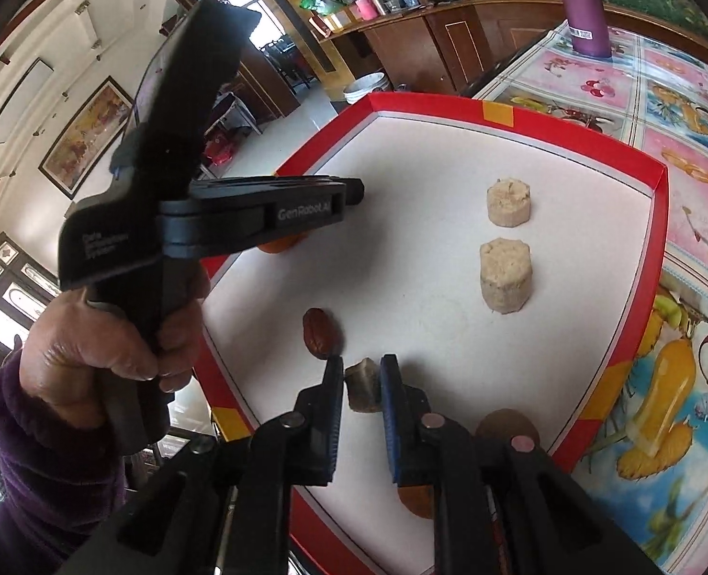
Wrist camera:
From where the picture was taken, the dark red date at (320, 332) is about 14.4 cm away.
Between the point at (584, 260) and the point at (314, 540), the one lying at greater depth is the point at (584, 260).
The depth at the point at (466, 187) is 16.6 cm.
From where the picture was taken, the small brownish chunk at (364, 385) is about 11.5 cm away.
Measured from the camera, the point at (305, 52) is 162.9 cm away.
A straight line from the dark red date at (320, 332) to the point at (314, 540) would be 10.1 cm long.
Of the point at (366, 520) and the point at (268, 61), the more remote from the camera is the point at (268, 61).
The image puts the point at (309, 445) at a depth of 6.8 cm.
